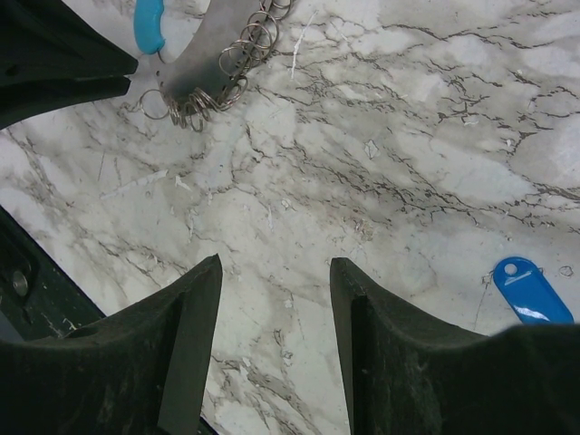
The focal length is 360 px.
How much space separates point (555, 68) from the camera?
173mm

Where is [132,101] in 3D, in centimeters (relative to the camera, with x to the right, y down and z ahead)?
(-13.6, -10.0, 30.4)

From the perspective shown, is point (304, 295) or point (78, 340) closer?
point (78, 340)

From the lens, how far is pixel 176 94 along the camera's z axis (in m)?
0.280

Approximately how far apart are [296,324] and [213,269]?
0.479ft

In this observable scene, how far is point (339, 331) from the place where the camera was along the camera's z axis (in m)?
0.130

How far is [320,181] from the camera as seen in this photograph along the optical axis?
23.7 cm

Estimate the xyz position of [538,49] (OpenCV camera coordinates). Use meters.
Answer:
(0.123, -0.084, 0.175)

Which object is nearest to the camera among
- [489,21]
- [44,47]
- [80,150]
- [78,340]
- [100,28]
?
[78,340]

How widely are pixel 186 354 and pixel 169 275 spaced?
0.231 m

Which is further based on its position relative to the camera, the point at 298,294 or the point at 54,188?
the point at 54,188

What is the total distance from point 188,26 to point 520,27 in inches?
8.63

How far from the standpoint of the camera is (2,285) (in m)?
0.441

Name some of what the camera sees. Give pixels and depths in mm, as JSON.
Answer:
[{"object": "table", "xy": [408, 181], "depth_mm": 212}, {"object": "dark blue key", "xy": [533, 292], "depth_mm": 188}]

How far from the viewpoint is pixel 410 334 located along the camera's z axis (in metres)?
0.070

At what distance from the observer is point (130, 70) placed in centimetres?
24.9

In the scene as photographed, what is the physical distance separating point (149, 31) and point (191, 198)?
13.6cm

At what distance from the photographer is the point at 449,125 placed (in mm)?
197
